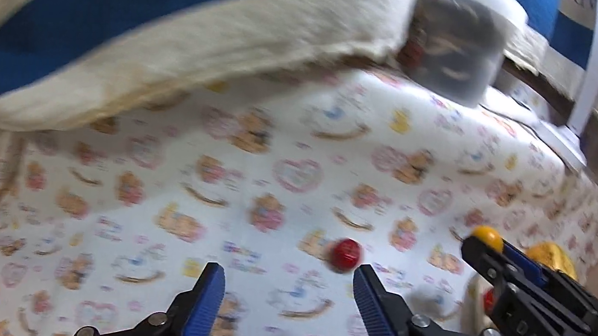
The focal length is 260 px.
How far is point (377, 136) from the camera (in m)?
0.180
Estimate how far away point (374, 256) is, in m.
0.228
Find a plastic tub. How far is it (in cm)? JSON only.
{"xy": [464, 21], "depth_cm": 12.7}
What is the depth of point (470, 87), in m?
0.161
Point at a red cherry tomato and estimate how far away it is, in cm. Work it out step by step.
Location: (346, 255)
Opposite edges: (340, 270), (352, 239)
Size in the image = sqrt((352 - 340)^2 + (270 - 239)^2) = 33 px
True size ≈ 2.8 cm
Depth = focal length * true size / size in the image = 260 * 2.8 / 33 = 22.1 cm
